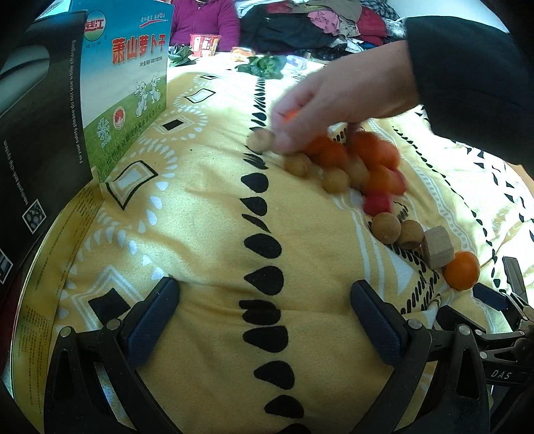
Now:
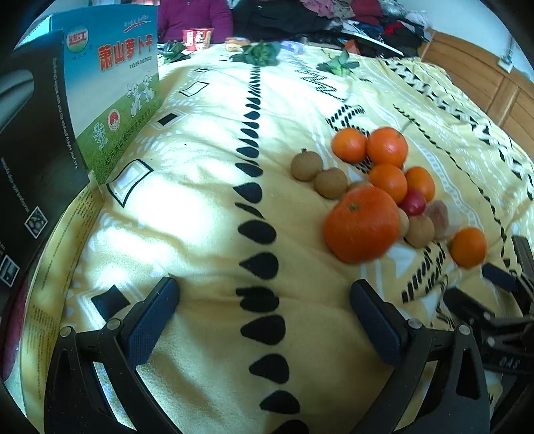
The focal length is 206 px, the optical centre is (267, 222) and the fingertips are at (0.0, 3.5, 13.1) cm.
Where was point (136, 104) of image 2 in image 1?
[142, 105]
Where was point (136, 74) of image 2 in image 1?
[145, 73]
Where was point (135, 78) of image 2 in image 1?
[144, 77]
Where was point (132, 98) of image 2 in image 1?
[139, 98]
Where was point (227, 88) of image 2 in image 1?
[233, 99]
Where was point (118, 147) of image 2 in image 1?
[120, 146]
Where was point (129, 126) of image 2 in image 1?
[133, 126]
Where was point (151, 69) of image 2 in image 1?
[160, 70]
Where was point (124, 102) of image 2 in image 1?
[131, 100]
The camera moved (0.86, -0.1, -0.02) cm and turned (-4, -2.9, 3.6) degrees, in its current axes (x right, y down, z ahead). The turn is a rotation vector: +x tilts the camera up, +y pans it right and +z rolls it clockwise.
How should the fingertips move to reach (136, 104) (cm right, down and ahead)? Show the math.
Same point in image 1: (142, 105)
Lens distortion: too large to triangulate
Estimated depth ≈ 16.0 cm
Right of the camera ≈ -14.0 cm
Down from the camera ≈ -12.6 cm
Offset = (right, down, depth) − fingertips = (-14.0, -12.6, 16.0) − (0.0, 3.5, 13.1) = (-14.0, -16.1, 2.9) cm
Would the fingertips close on that exact spot? no
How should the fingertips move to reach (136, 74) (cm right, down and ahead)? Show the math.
Same point in image 1: (145, 73)
Lens distortion: too large to triangulate
Estimated depth ≈ 13.9 cm
Right of the camera ≈ -13.7 cm
Down from the camera ≈ -15.4 cm
Offset = (right, down, depth) − fingertips = (-13.7, -15.4, 13.9) − (0.0, 3.5, 13.1) = (-13.7, -18.9, 0.8) cm
Would the fingertips close on that exact spot? no
